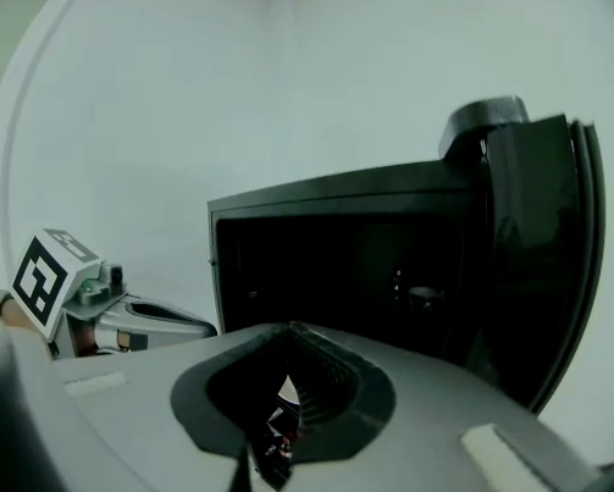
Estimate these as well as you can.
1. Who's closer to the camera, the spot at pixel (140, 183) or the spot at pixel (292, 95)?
the spot at pixel (140, 183)
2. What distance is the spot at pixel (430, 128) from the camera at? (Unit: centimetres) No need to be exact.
39 cm
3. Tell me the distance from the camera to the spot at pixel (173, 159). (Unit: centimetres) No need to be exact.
43 cm
